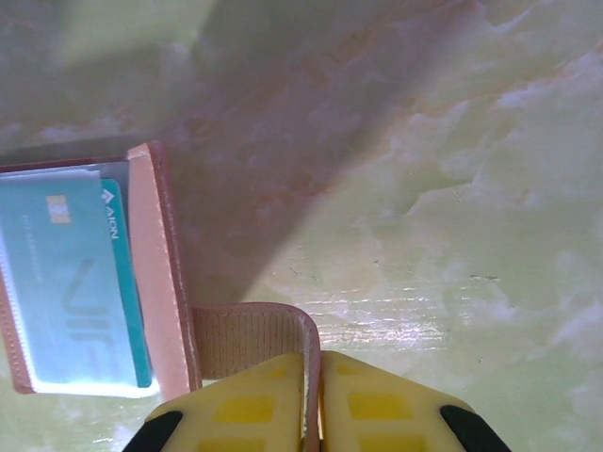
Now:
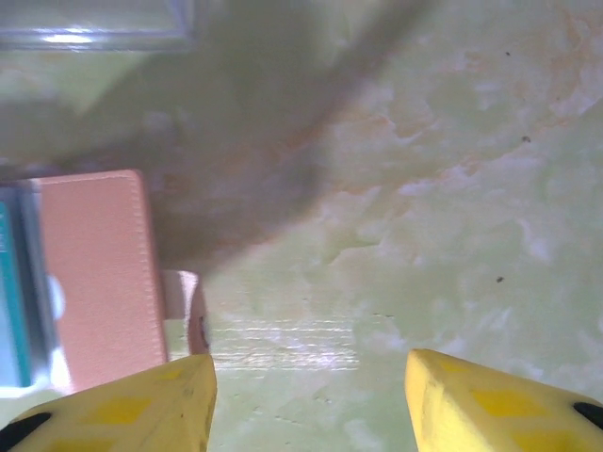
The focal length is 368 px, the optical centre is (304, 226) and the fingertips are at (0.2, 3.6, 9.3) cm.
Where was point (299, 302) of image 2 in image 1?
[369, 266]
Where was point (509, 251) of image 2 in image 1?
out of view
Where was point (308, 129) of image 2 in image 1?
[362, 33]
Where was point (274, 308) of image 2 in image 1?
[338, 275]
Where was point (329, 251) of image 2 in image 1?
[404, 197]
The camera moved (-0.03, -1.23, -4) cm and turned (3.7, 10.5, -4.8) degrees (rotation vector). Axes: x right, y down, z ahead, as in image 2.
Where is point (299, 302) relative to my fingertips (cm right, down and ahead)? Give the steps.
In image 1: (369, 266)
Lens distortion: small
Without the rotation = (369, 266) rotated by (-3.7, -10.5, 4.8) degrees = (297, 292)
Disparity in y = 292 - 302 = -10 px
Pixels from centre = 292 - 226 = 66 px
Depth = (focal length * move down - pixels from centre * move ahead) / disparity = (368 * (-1.23) - 66 * (-4)) / (-10) = (-452.64 - (-264)) / (-10) = -188.64 / (-10) = 18.9 cm
Right of the camera = (x - centre x) * depth / focal length = (299 - 304) * 18.9 / 368 = -0.3 cm
Down from the camera = (y - centre y) * depth / focal length = (302 - 226) * 18.9 / 368 = 3.9 cm
Offset = (right, down, depth) - fingertips = (-0.3, 3.9, 18.9) - (0.2, 3.6, 9.3) = (-0.5, 0.3, 9.6) cm
Between the fingers? no
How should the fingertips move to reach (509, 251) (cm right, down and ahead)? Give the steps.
In image 1: out of view, so can't triangulate
Estimated depth ≈ 18.9 cm
Right of the camera = (x - centre x) * depth / focal length = (509 - 304) * 18.9 / 368 = 10.5 cm
Down from the camera = (y - centre y) * depth / focal length = (251 - 226) * 18.9 / 368 = 1.3 cm
Offset = (right, down, depth) - fingertips = (10.5, 1.3, 18.9) - (0.2, 3.6, 9.3) = (10.3, -2.3, 9.6) cm
Between the fingers? no
